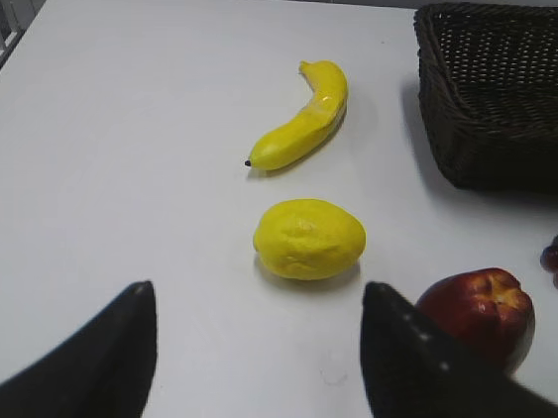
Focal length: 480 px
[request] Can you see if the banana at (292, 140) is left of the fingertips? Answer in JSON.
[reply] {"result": false}
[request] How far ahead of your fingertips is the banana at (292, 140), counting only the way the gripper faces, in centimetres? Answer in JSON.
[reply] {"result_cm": 33.7}
